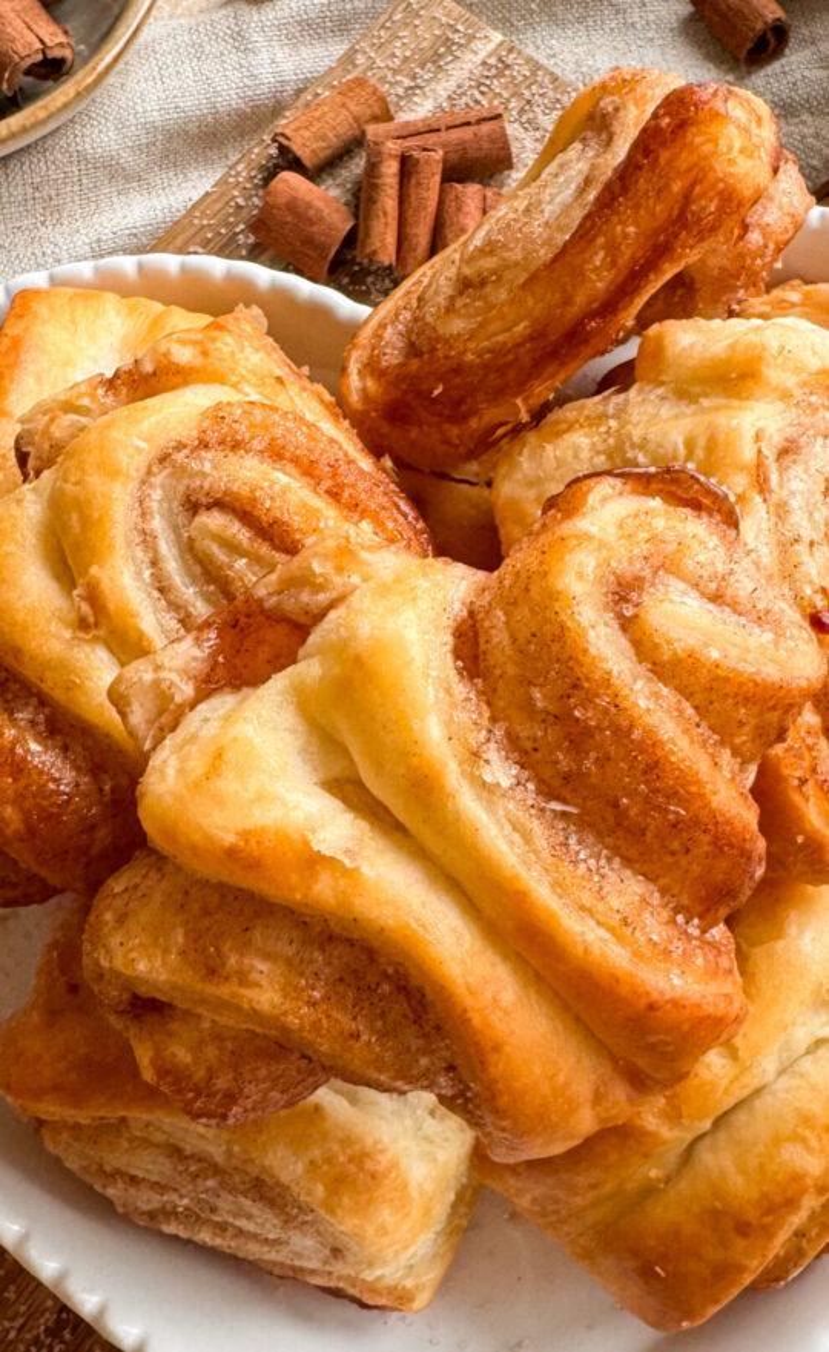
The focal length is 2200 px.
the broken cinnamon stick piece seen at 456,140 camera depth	52.1 cm
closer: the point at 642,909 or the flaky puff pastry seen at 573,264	The point at 642,909
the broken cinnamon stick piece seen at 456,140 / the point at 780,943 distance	22.9 cm
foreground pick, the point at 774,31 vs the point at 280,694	The point at 280,694
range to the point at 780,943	38.2 cm
